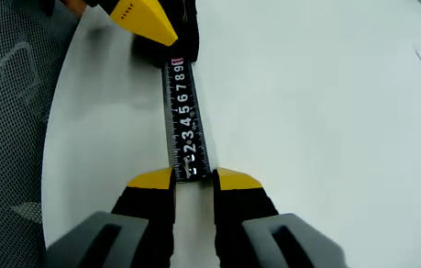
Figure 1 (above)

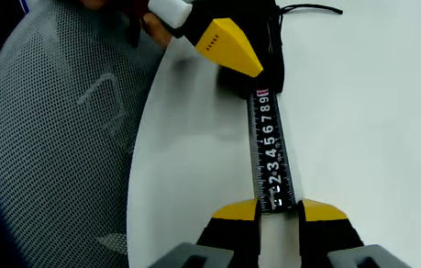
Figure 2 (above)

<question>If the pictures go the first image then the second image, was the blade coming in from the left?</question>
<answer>yes</answer>
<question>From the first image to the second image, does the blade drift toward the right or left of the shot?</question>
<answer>right</answer>
